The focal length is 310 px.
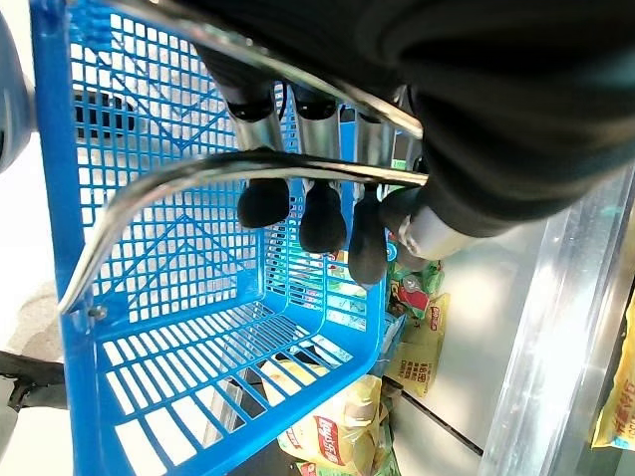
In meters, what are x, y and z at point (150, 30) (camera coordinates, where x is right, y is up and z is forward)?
(-0.163, 0.202, 0.321)

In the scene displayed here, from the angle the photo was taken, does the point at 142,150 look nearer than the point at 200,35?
No

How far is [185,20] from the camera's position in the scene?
0.215ft

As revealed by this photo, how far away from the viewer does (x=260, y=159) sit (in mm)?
87

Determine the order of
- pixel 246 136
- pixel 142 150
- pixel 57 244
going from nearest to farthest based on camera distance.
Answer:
pixel 246 136 < pixel 57 244 < pixel 142 150

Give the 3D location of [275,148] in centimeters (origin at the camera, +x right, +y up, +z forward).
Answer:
(-1.7, 3.7, 13.2)

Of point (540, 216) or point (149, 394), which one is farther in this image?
point (149, 394)

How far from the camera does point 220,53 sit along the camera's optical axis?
0.080 m

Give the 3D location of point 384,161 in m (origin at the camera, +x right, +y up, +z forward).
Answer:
(0.027, 0.031, 0.127)

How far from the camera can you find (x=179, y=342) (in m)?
0.326

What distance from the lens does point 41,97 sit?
0.185 meters

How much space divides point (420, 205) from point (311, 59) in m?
0.050

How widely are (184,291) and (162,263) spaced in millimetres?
45

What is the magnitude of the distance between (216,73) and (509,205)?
8.6cm

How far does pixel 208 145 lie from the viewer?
365 millimetres

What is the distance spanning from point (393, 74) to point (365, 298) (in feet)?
1.038

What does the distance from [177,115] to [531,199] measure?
14.30 inches

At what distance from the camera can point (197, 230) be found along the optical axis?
394 millimetres

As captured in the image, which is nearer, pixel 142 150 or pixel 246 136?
pixel 246 136

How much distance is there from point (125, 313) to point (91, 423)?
0.508 ft

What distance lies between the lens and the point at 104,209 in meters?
0.091

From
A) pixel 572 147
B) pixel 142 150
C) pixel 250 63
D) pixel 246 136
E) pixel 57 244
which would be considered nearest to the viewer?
pixel 572 147

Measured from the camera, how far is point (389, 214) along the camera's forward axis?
0.119 meters
